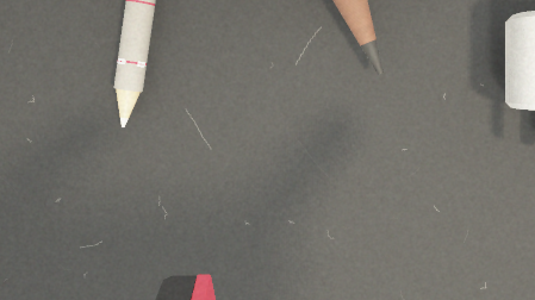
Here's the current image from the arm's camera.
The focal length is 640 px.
camera-to-pen near x=141, y=1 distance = 8.1 in
gripper advance to level with the spot at pixel x=304, y=11 = 4.8 in
the pen near x=141, y=1 offset from gripper (L/R) = 3.1 in to the left
